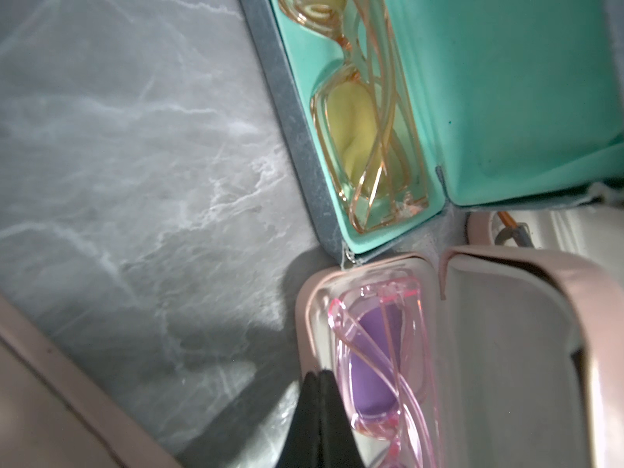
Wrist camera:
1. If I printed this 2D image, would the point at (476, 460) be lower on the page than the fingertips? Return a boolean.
True.
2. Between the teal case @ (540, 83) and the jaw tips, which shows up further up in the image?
The teal case @ (540, 83).
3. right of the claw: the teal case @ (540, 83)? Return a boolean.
True
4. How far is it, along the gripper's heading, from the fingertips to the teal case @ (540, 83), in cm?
Approx. 2.6 cm.
